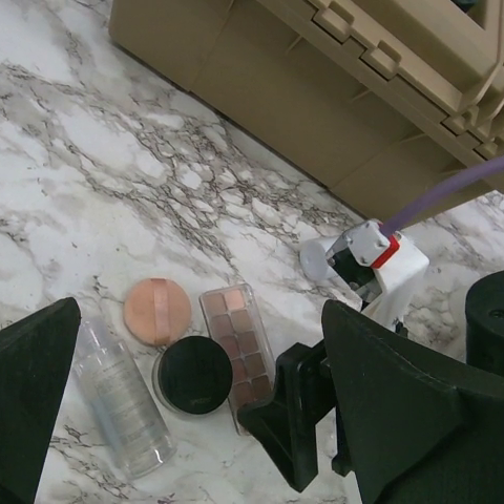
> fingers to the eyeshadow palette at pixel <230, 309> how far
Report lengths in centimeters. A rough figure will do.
Approx. 24 centimeters
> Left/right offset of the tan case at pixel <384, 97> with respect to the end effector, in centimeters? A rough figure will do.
Right by 15 centimeters
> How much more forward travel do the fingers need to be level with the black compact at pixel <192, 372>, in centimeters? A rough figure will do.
Approx. 6 centimeters
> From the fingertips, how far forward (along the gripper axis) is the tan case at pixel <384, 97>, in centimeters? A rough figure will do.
Approx. 25 centimeters
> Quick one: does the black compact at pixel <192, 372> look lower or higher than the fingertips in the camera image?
Lower
